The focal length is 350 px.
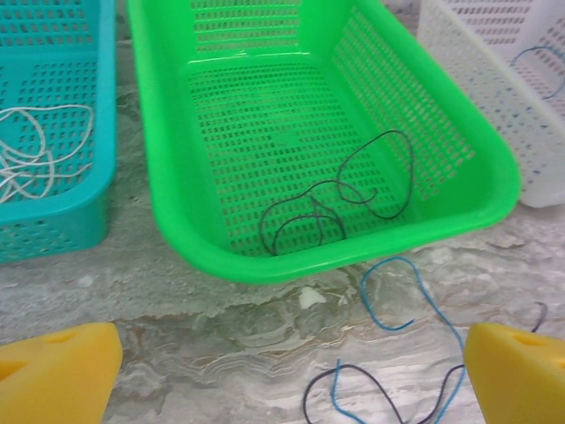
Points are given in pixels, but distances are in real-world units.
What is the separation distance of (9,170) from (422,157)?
37.9cm

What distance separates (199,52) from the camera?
1.407ft

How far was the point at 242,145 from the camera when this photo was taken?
1.196 ft

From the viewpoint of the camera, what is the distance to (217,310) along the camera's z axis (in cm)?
27.0

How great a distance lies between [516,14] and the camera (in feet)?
1.64

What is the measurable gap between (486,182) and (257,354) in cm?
21.4

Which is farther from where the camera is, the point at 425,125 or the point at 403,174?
the point at 403,174

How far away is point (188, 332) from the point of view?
0.26 m

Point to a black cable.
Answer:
(339,182)

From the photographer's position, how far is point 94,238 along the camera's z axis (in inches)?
10.57

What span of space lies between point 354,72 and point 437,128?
0.483ft

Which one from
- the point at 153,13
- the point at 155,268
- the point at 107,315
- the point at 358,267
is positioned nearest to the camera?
the point at 107,315

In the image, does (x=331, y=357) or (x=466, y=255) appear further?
(x=466, y=255)

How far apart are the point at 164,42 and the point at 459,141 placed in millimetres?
320

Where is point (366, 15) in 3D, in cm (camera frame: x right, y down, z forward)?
(8.9, -21.9, 38.2)

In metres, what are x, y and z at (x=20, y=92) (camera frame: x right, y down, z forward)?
(-0.292, -0.132, 0.376)

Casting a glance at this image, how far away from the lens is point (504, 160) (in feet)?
0.85

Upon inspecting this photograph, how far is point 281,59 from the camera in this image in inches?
18.07
